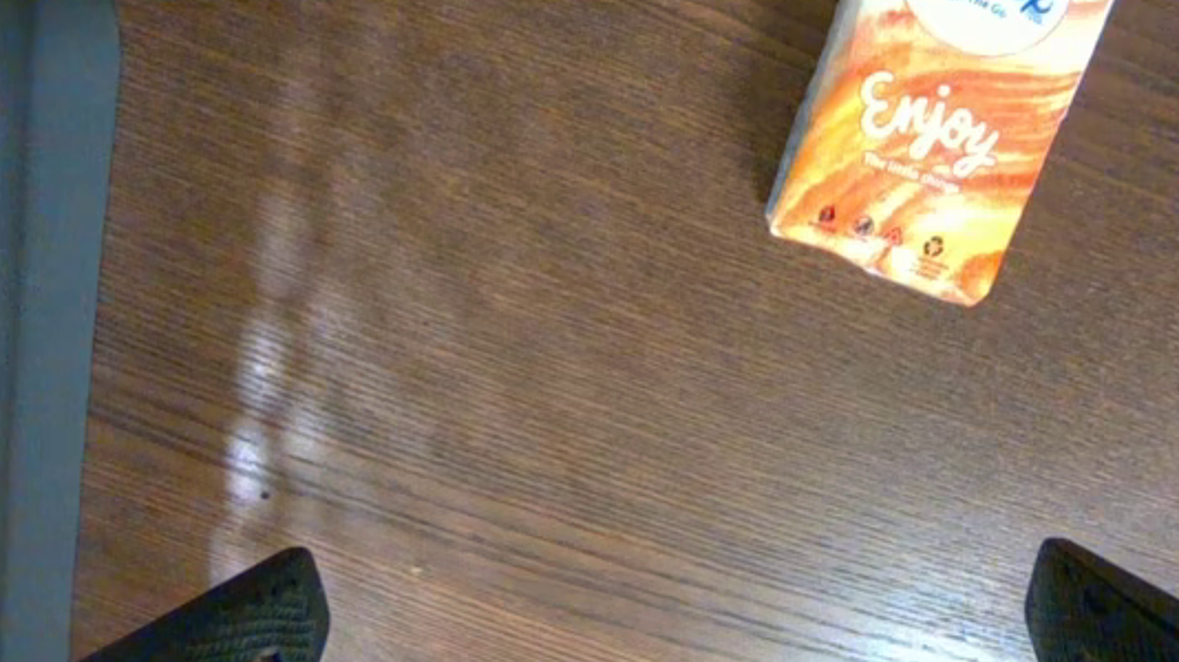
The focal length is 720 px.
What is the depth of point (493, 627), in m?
0.224
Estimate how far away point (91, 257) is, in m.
0.201
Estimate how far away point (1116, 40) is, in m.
0.171
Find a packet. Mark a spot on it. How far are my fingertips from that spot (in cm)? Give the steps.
Where the fingertips would meet: at (674, 583), depth ≈ 9.5 cm
Packet: at (972, 9), depth ≈ 14.2 cm
Forward = object depth - fingertip depth = 14.2 - 9.5 = 4.7 cm
Right of the fingertips ≈ 5.9 cm
Down from the fingertips ≈ -9.8 cm
Straight-line distance = √(forward² + right² + down²) = √(4.7² + 5.9² + (-9.8)²) = 12.4 cm
